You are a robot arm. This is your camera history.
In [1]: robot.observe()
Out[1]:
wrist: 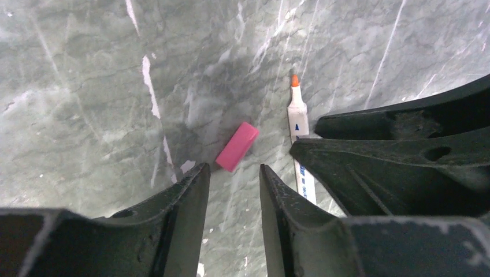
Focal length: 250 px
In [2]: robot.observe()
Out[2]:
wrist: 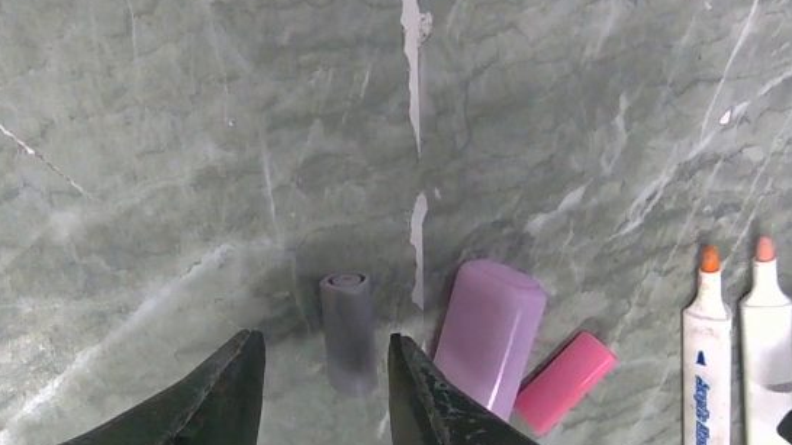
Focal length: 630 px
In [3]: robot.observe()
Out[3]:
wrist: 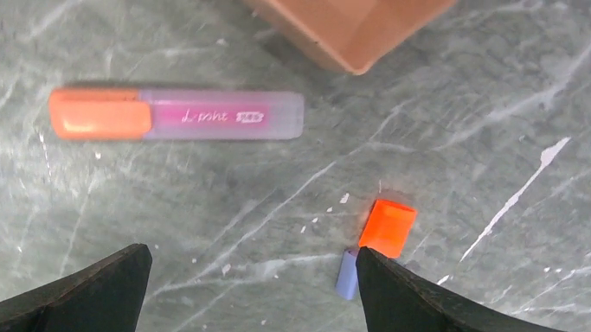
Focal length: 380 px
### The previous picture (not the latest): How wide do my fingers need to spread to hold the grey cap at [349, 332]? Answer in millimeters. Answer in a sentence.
My estimate is 13 mm.

